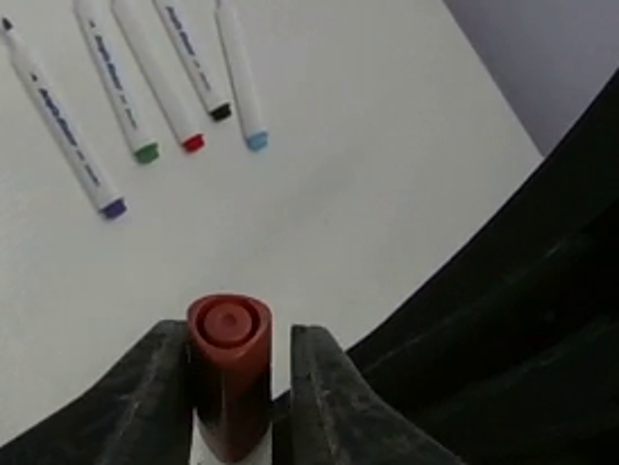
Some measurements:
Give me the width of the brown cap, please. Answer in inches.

0.5in

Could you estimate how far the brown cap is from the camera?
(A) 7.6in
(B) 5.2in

B

